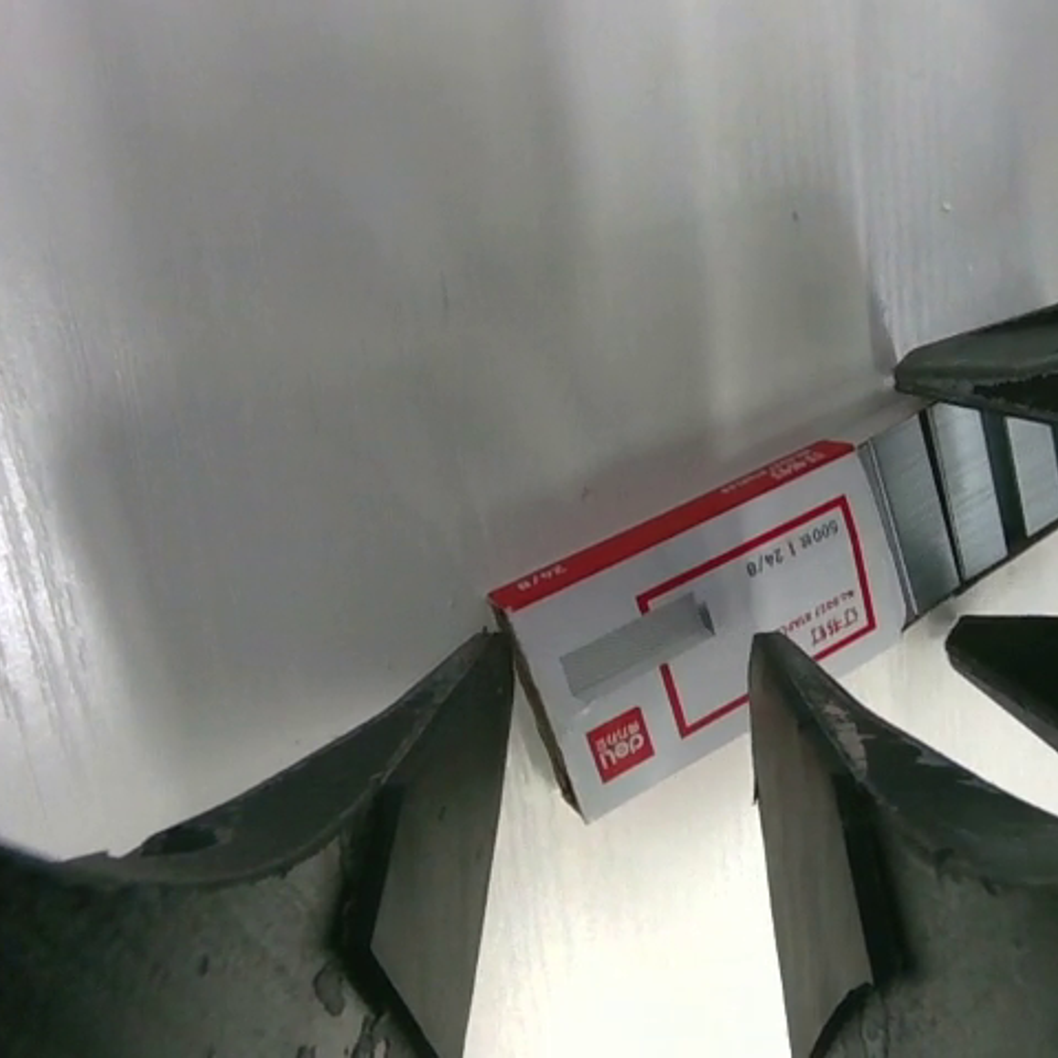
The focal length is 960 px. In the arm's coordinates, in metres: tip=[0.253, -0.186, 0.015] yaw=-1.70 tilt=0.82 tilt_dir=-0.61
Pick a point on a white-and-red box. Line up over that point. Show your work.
White-and-red box: pixel (638, 618)
Where the gripper would land: (623, 651)
Offset right in the picture: about 0.002 m
Offset up in the picture: about 0.005 m
Picture right, in the arm's axes = (cos(yaw), sin(yaw)) = (cos(-1.70), sin(-1.70)) = (-0.129, -0.992)
Picture up, in the arm's axes = (-sin(yaw), cos(yaw)) = (0.992, -0.129)
Move = offset right * picture right + offset up * picture up = 0.002 * (-0.129, -0.992) + 0.005 * (0.992, -0.129) = (0.005, -0.003) m
New position = tip + move = (0.253, -0.186) + (0.005, -0.003) = (0.258, -0.189) m
Distance to move = sqrt(0.005^2 + (-0.003)^2) = 0.006 m
Lined up before the move (within 0.02 m)? 0.006 < 0.02, so yes
